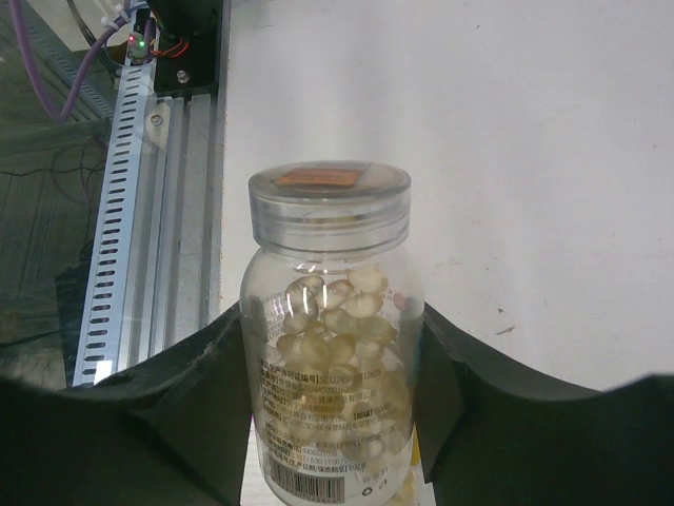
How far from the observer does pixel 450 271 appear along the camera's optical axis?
34.2 cm

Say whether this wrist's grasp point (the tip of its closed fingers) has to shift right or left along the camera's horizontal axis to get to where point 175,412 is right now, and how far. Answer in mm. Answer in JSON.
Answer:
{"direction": "left", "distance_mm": 26}

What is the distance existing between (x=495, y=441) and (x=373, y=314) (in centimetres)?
3.7

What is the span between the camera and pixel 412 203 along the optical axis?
367 mm

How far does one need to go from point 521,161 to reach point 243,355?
340 millimetres

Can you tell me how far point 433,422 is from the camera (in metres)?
0.107

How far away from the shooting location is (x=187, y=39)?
18.04 inches

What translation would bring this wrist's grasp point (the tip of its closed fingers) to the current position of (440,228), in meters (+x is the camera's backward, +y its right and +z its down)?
(-0.206, 0.090, -0.042)

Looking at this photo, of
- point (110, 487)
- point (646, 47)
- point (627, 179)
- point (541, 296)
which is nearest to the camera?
point (110, 487)

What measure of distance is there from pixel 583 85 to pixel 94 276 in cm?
50.0

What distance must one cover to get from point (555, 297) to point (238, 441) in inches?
11.57

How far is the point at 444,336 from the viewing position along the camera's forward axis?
0.103 m

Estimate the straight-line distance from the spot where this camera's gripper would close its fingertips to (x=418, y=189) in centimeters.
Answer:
24.6

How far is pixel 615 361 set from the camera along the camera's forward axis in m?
0.304

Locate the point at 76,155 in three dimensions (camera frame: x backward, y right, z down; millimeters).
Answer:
(-864, -559, -214)

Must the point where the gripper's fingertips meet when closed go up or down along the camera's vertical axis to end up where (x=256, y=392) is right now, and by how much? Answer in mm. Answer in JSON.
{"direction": "down", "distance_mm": 20}

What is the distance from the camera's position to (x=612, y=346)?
308 mm

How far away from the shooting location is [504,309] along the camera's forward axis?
32.6cm

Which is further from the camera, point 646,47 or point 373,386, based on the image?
point 646,47

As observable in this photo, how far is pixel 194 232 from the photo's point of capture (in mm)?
385

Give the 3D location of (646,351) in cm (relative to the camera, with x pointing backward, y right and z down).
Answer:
(-30.4, 23.1, 7.2)

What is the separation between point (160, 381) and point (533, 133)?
39.8 cm

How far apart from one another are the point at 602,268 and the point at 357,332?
0.315 m

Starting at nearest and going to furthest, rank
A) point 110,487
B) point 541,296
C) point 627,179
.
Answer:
1. point 110,487
2. point 541,296
3. point 627,179

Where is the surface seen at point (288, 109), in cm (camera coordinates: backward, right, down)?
(-41.9, -5.2, -15.0)

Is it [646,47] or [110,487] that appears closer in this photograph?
[110,487]

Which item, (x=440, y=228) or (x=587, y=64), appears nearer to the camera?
(x=440, y=228)
